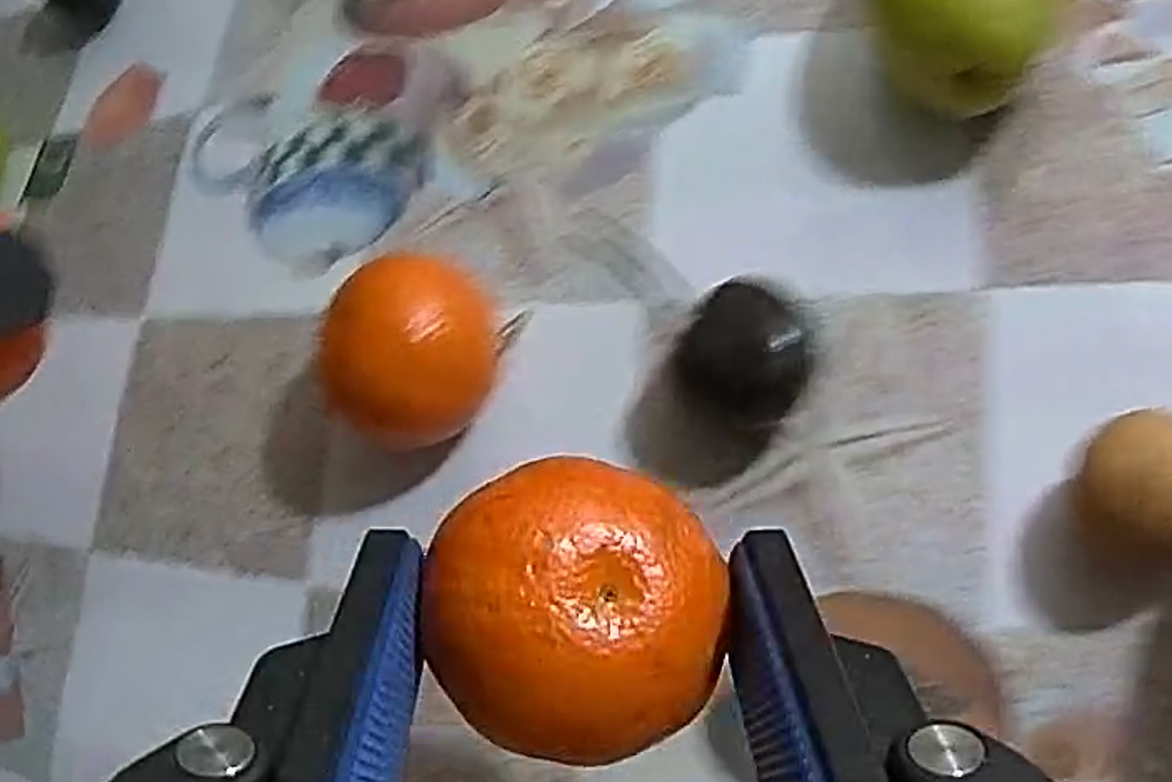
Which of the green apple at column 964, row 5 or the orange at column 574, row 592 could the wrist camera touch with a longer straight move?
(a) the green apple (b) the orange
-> (a)
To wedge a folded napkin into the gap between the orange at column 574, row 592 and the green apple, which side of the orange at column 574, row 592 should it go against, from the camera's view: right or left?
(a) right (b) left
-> (a)
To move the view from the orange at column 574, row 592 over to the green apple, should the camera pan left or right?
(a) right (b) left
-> (a)
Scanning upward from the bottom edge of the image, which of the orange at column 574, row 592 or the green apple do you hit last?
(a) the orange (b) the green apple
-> (b)
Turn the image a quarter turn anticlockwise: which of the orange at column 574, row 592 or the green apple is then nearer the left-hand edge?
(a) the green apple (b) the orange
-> (a)
